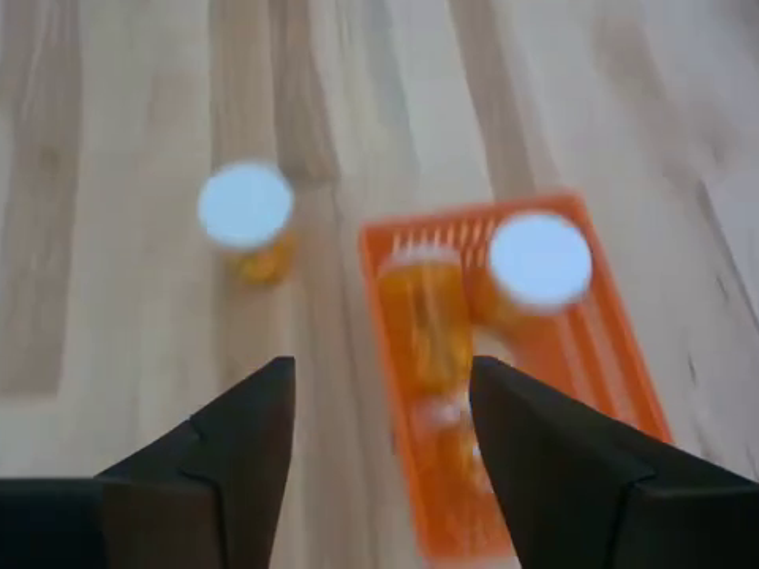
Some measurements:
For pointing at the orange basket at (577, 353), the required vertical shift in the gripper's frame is down.
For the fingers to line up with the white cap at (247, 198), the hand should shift 5.3 centimeters left.
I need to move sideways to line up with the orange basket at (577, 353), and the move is 11.1 centimeters right.
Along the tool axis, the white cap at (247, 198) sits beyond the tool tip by 14.9 centimeters.
